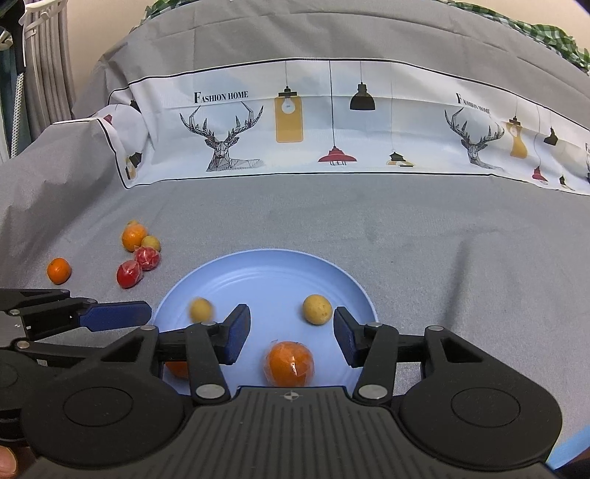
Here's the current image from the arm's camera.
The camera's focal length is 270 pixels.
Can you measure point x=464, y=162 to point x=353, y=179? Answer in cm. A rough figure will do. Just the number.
32
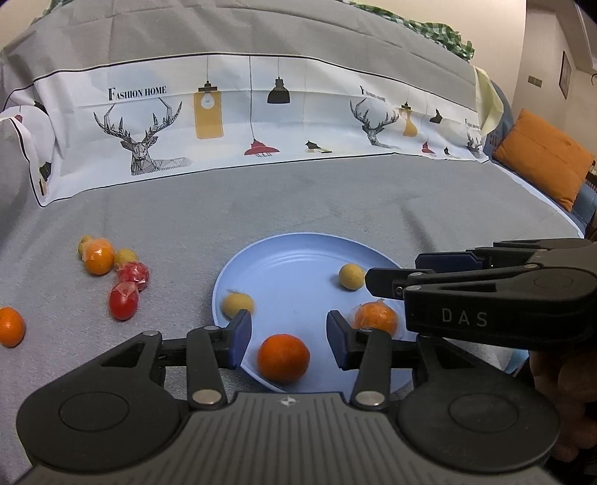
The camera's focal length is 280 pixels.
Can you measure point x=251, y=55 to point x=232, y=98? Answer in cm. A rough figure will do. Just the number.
12
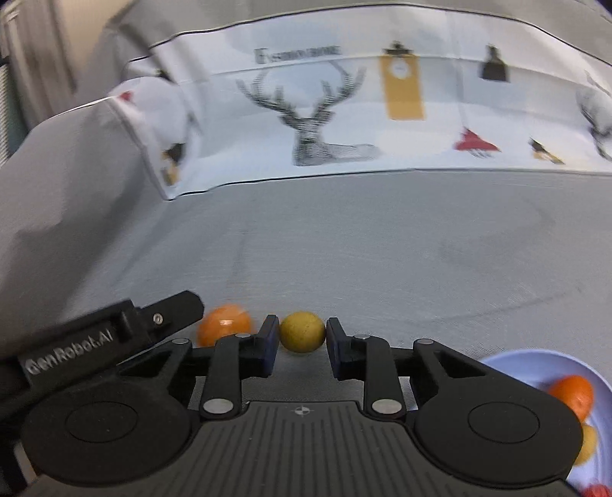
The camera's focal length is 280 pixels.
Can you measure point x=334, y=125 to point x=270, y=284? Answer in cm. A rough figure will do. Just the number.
29
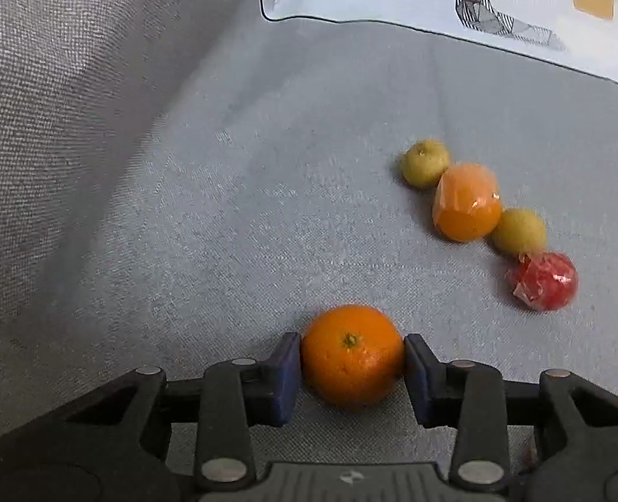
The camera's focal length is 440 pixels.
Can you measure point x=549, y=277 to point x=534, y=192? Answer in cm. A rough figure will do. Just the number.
8
